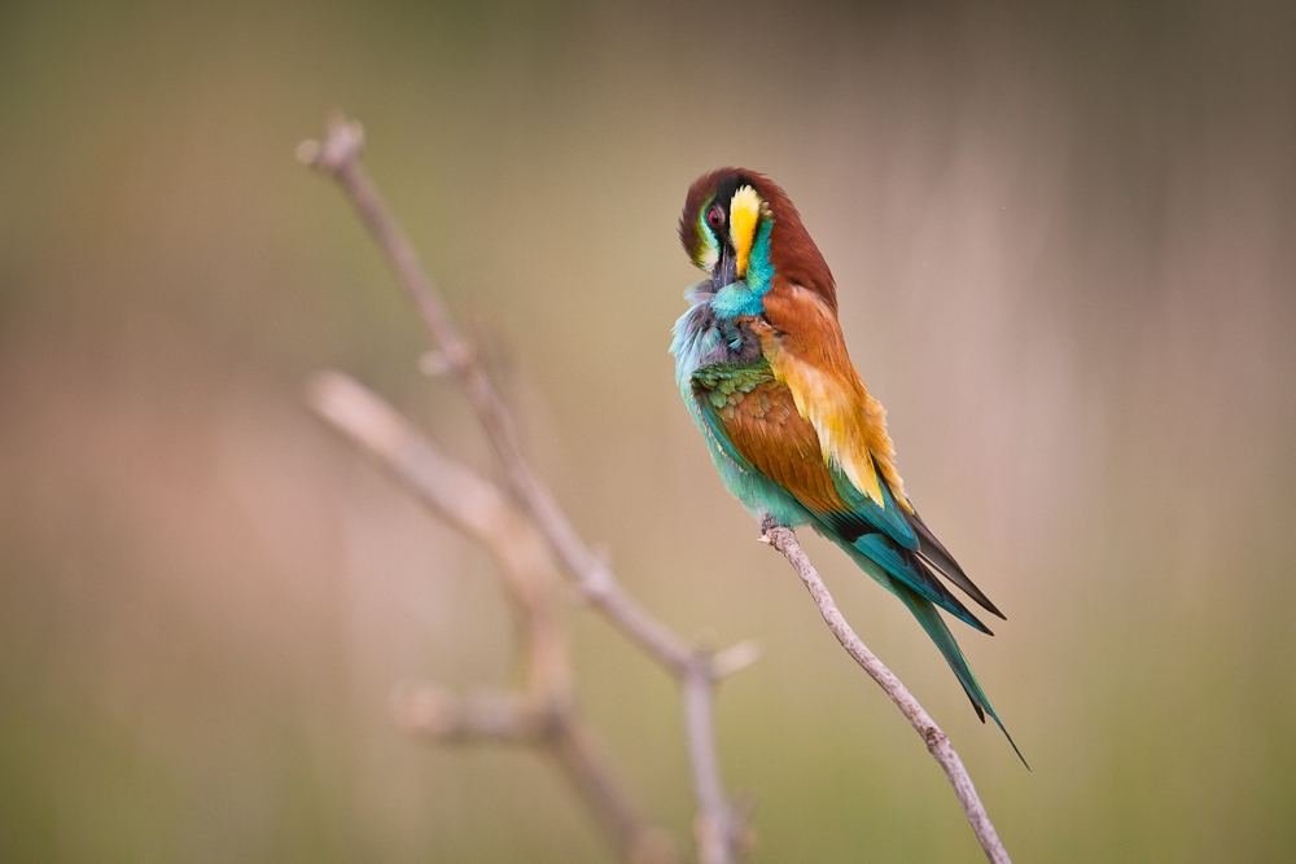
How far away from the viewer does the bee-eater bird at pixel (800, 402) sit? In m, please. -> Approx. 0.331 metres.
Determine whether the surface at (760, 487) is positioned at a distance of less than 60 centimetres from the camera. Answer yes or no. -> Yes.
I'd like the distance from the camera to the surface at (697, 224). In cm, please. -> Approx. 31.1 centimetres.
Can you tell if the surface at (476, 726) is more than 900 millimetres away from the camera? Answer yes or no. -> No.
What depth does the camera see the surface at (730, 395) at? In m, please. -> Approx. 0.338 metres.
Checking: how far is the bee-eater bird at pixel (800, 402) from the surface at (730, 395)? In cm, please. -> Approx. 2.3 centimetres.
